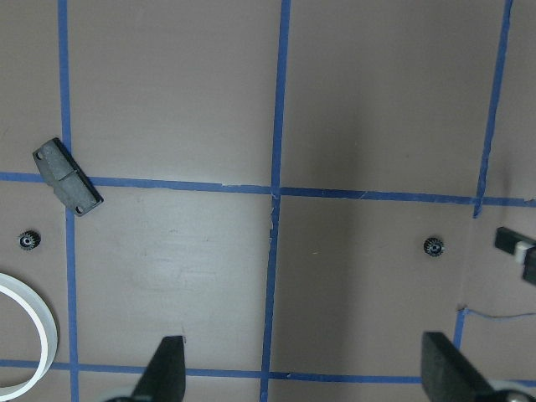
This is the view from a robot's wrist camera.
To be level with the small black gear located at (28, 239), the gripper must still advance 288 mm.
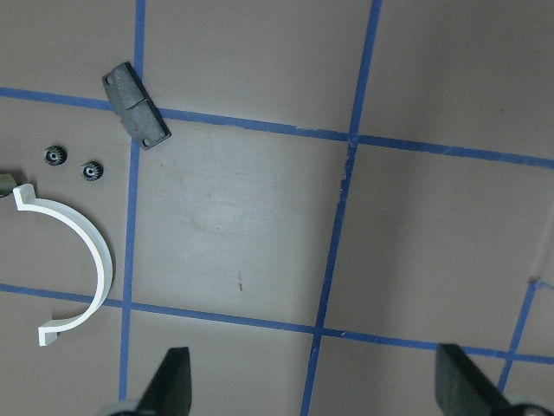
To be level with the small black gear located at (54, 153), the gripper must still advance 298 mm.
